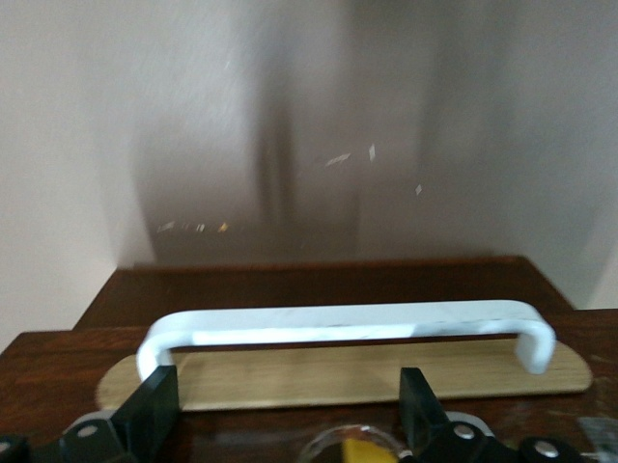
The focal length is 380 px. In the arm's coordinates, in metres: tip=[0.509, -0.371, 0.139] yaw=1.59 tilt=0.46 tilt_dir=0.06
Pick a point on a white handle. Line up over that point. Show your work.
White handle: pixel (226, 327)
Spot straight below the gripper: (288, 377)
Gap right in the image ≈ -0.022 m
Gap up in the image ≈ 0.030 m
Image right, in the arm's axes = (cos(yaw), sin(yaw)) = (cos(1.59), sin(1.59)) = (-0.019, 1.000)
Image up, in the arm's axes = (-sin(yaw), cos(yaw)) = (-1.000, -0.019)
Move = gap right × image right + gap up × image up = -0.022 × (-0.019, 1.000) + 0.030 × (-1.000, -0.019) = (-0.030, -0.023) m
New position = tip + move = (0.509, -0.371) + (-0.030, -0.023) = (0.479, -0.394) m
Distance to move = √((-0.030)² + (-0.023)²) = 0.038 m
Lined up before moving (within 0.02 m)? 0.038 ≥ 0.02, so no
